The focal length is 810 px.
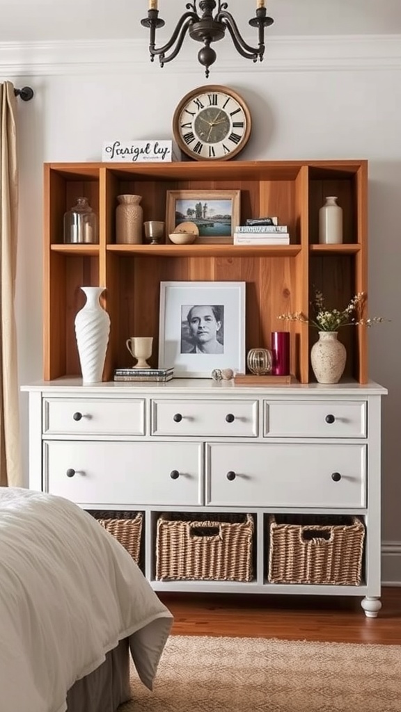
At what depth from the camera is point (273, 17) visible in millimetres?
3574

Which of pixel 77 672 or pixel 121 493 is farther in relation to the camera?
pixel 121 493

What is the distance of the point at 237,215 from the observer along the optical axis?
3.87m

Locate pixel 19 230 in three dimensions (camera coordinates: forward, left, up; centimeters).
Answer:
(405, 91, 63)

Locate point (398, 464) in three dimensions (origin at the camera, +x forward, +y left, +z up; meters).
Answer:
(3.93, -0.97, -0.53)

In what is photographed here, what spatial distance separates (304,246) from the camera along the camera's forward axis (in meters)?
3.60

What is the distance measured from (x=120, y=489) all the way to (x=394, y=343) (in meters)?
1.50

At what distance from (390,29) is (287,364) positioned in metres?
1.63

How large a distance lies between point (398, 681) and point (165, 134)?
104 inches

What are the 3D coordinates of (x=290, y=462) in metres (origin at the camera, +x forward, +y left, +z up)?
(3.40, -0.38, -0.45)

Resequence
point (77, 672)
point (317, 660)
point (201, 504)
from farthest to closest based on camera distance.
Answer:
point (201, 504) → point (317, 660) → point (77, 672)

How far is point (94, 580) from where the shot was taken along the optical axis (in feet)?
6.97

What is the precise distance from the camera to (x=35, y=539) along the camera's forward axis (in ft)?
6.48

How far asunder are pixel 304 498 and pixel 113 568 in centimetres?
132

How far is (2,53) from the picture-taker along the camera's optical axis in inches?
156

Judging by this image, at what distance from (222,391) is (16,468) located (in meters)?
1.16

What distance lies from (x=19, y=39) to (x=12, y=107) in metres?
0.33

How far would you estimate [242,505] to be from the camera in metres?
3.43

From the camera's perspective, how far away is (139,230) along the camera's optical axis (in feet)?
12.5

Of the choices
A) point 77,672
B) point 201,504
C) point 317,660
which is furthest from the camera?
point 201,504

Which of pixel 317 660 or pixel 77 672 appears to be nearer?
pixel 77 672

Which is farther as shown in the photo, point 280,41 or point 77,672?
point 280,41

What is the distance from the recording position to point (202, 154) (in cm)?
388
